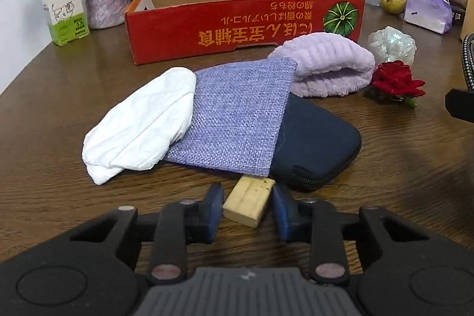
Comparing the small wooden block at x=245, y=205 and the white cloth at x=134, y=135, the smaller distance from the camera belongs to the small wooden block.
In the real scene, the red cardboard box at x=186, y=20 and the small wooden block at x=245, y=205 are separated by 10 inches, point to point.
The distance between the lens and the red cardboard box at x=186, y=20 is 13 inches.
